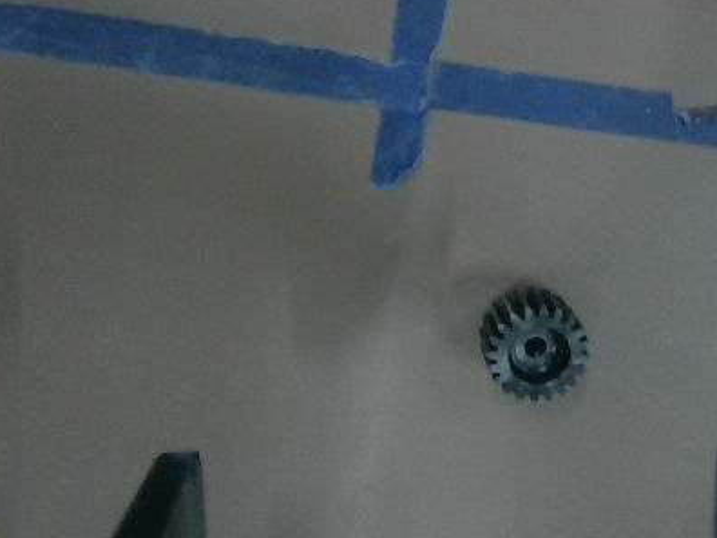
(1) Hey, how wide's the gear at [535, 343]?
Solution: 0.021 metres.
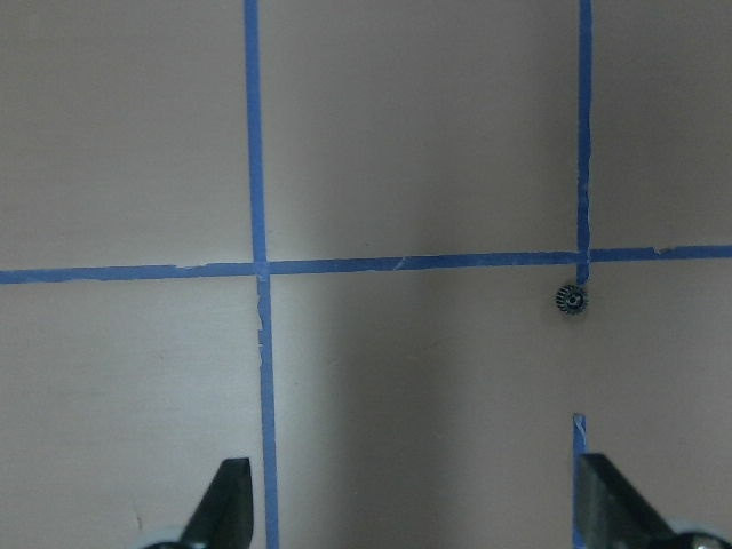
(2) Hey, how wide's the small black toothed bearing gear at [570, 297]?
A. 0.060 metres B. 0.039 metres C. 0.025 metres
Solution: C
